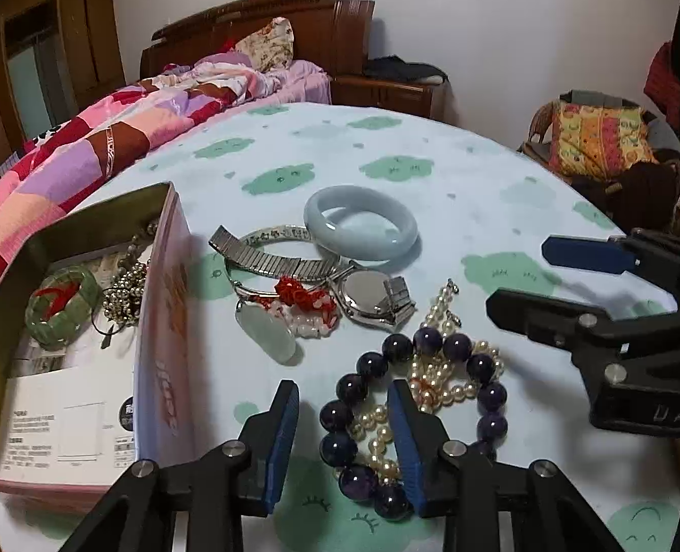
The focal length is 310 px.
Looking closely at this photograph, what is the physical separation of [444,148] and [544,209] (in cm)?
12.7

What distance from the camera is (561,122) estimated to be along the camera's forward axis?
812mm

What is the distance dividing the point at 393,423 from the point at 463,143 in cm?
31.9

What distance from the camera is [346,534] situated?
0.083 m

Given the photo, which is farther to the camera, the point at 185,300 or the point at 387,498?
the point at 185,300

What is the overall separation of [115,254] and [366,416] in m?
0.215

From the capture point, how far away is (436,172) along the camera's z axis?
26.4 centimetres

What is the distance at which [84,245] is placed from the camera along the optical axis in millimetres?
188

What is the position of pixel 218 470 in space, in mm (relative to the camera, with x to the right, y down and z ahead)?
(-30, 47, 61)

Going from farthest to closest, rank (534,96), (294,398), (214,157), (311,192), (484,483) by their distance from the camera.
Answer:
(534,96), (214,157), (311,192), (294,398), (484,483)

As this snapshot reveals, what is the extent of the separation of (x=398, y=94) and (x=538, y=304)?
1500 millimetres

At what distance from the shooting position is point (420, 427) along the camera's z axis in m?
0.082

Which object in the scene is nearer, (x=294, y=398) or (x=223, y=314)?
(x=294, y=398)

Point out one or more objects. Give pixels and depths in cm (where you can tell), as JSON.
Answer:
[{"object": "table", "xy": [439, 173], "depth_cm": 26.3}, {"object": "pearl strand", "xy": [439, 381]}, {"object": "pink tin box", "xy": [163, 315], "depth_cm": 12.1}, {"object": "silver watch", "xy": [368, 297], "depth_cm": 15.5}, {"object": "silver bead chain", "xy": [127, 289]}, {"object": "green bracelet", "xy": [62, 310]}]

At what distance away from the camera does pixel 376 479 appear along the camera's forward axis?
3.60 inches

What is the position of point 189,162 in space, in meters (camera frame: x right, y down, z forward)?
(-0.165, -0.129, 0.300)

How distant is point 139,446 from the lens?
0.214 feet

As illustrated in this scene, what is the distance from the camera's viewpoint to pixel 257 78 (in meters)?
1.085
